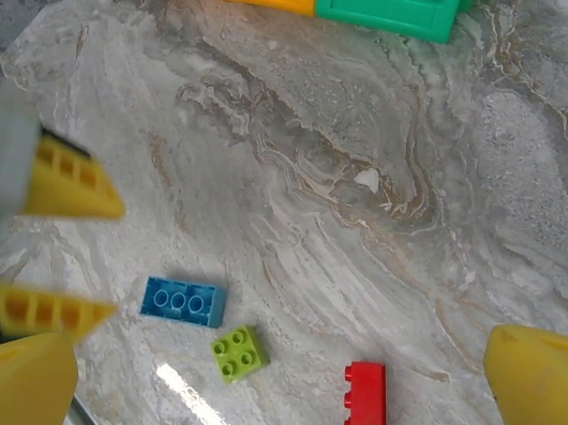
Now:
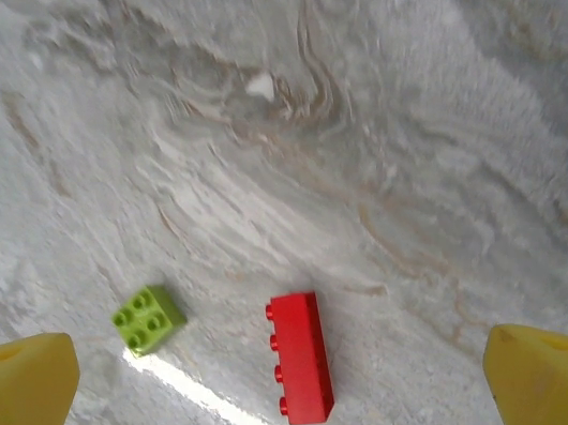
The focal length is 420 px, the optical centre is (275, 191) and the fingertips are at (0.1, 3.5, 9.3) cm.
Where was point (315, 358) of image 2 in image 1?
[381, 423]
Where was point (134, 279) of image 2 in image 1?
[231, 316]
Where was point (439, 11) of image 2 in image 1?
[534, 148]
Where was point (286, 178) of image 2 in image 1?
[377, 261]
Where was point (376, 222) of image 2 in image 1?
[449, 316]
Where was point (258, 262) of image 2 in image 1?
[340, 327]
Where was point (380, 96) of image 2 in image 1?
[470, 210]
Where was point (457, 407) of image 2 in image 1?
out of view
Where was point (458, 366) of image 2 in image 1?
out of view
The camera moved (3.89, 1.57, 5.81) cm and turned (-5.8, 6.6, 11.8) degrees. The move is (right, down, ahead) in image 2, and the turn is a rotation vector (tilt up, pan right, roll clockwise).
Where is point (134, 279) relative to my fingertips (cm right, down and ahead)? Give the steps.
Same point in image 1: (231, 316)
Lens distortion: small
Without the rotation = (231, 316) rotated by (5.8, -6.6, -11.8) degrees = (205, 284)
Disparity in x = 205 − 134 = 71 px
Pixels from centre = 205 − 275 = -70 px
Depth = (focal length × move right − pixels from centre × move ahead) / disparity = (420 × 3.89 − (-70) × 5.81) / 71 = (1633.8 − (-406.7)) / 71 = 2040.5 / 71 = 28.7 cm
Right of the camera = (x − centre x) × depth / focal length = (134 − 275) × 28.7 / 420 = -9.6 cm
Down from the camera = (y − centre y) × depth / focal length = (279 − 191) × 28.7 / 420 = 6.0 cm
From the fingertips = (right, down, depth) − fingertips = (-9.6, 6.0, 28.7) − (0.1, 3.5, 9.3) = (-9.7, 2.5, 19.4) cm
Is that point where the fingertips would close? no
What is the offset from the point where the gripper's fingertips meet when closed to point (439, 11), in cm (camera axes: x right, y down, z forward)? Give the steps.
Same point in image 1: (534, 148)
Lens distortion: small
Without the rotation = (534, 148) rotated by (5.8, -6.6, -11.8) degrees = (459, 63)
Disparity in y = 63 − 11 = 52 px
Pixels from centre = 63 − 191 = -128 px
Depth = (focal length × move down − pixels from centre × move ahead) / disparity = (420 × 1.57 − (-128) × 5.81) / 52 = (659.4 − (-743.68)) / 52 = 1403.08 / 52 = 27.0 cm
Right of the camera ≈ 10.6 cm
Down from the camera ≈ -11.7 cm
From the fingertips = (right, down, depth) − fingertips = (10.6, -11.7, 27.0) − (0.1, 3.5, 9.3) = (10.5, -15.2, 17.7) cm
Is that point where the fingertips would close? no
